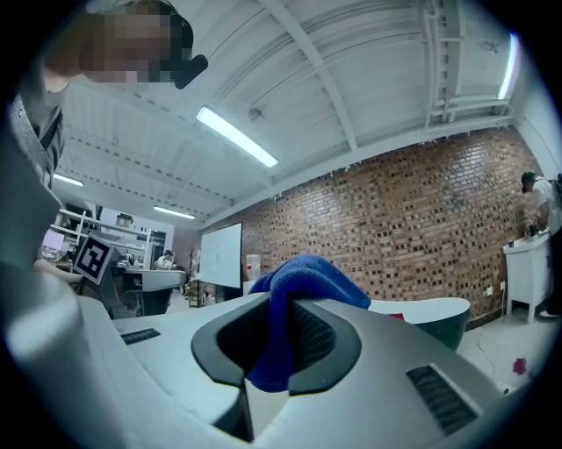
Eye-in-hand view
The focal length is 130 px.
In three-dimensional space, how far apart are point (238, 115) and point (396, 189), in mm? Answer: approximately 2574 mm
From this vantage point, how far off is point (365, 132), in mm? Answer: approximately 1846 mm
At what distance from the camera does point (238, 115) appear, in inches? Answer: approximately 64.3 in
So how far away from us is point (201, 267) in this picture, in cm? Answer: approximately 247.8 cm
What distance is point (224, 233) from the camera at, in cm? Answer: approximately 224.3 cm
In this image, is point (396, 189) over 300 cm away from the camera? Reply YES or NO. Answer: NO
